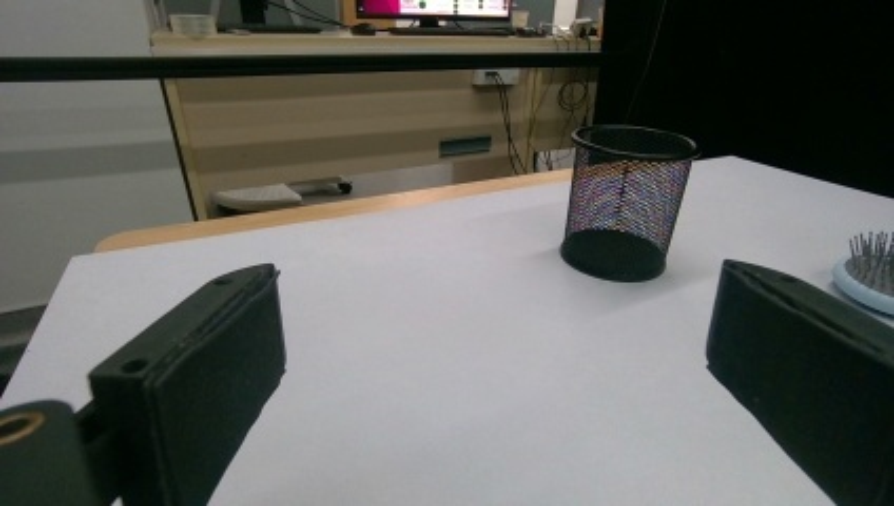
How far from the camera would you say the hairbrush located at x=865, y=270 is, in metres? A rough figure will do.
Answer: About 0.33 m
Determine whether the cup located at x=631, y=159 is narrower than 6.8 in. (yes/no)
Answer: Yes
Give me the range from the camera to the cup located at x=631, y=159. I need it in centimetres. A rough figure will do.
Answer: About 30 cm
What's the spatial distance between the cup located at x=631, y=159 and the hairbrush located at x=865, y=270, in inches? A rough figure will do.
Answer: About 8 in
